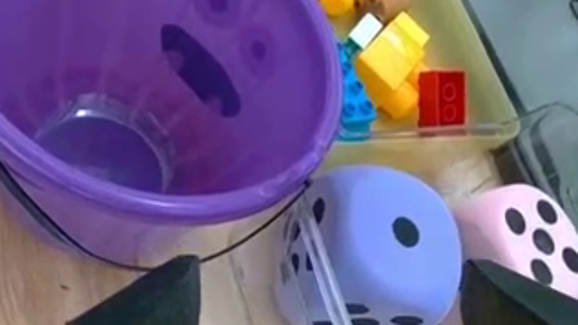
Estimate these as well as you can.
In this image, the depth of the purple die @ 369,260 is roughly 295 mm.
The spot at 431,302 sits 306 mm from the camera.
In the real scene, the purple cup @ 132,50 and the purple die @ 369,260 are separated by 176 mm, point to point.
Ranking the purple cup @ 132,50 and the spot at 239,212 by depth, the farther comes out as the purple cup @ 132,50.
Measured from the camera, the spot at 123,132 is 357 mm away.
